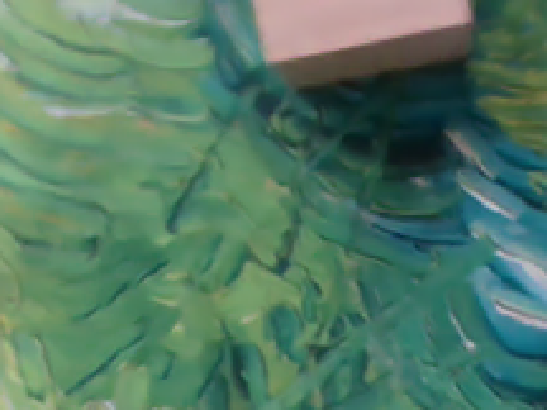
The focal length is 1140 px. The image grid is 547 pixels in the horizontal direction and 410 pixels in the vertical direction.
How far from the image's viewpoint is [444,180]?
37.7cm

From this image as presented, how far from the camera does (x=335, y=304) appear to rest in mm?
378

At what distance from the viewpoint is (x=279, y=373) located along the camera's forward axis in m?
0.379

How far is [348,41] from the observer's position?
32.7 cm

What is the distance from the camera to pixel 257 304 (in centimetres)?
38.2

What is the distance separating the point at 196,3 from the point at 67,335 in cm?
11.8

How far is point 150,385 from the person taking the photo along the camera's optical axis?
385 millimetres

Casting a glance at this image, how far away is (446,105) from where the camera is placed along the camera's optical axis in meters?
0.378

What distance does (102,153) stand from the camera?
0.393 metres

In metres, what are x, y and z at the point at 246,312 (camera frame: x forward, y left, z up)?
(0.382, 0.009, -0.036)

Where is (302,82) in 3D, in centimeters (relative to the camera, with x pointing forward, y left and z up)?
(36.2, -0.9, 3.8)

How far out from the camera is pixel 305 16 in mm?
329

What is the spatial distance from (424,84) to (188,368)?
122mm

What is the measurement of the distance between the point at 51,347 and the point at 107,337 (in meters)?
0.019

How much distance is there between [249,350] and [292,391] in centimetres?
2.0

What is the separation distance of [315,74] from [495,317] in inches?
3.90

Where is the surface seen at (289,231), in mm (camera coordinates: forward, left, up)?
(382, -5, -9)

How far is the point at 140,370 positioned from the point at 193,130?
0.268ft
